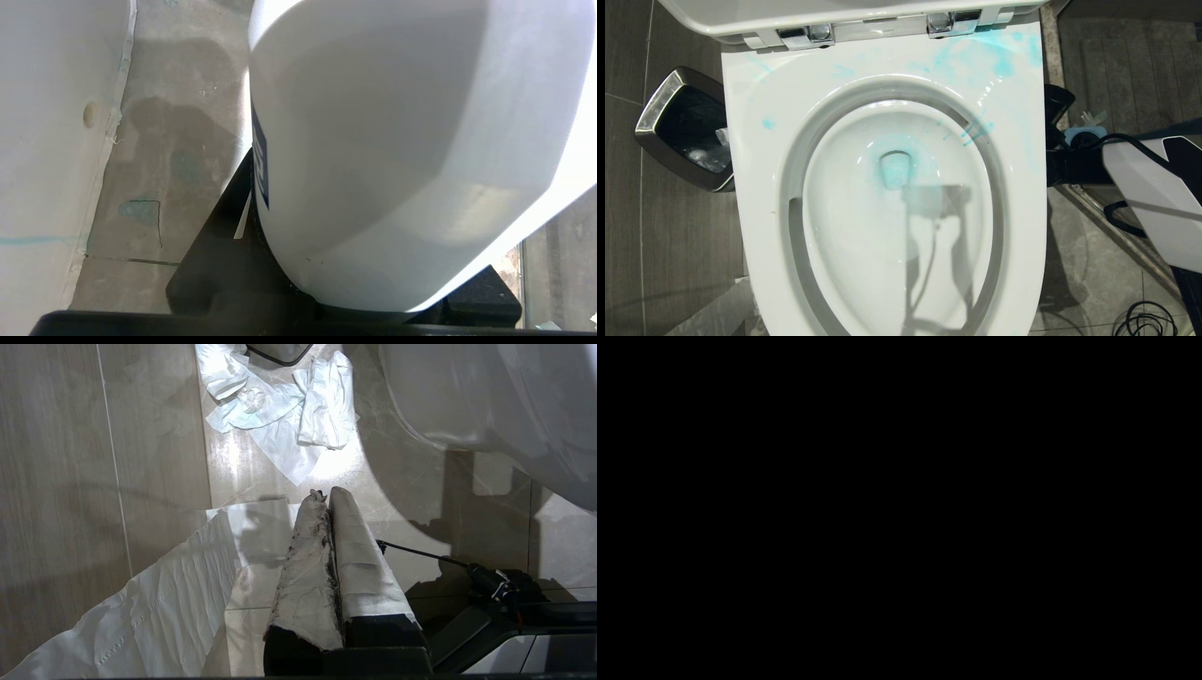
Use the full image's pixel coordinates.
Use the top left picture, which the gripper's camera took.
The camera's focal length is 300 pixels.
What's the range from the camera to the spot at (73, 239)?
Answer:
~22.4cm.
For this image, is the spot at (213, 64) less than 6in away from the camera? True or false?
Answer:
False.
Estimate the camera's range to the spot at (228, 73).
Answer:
~29.7cm.
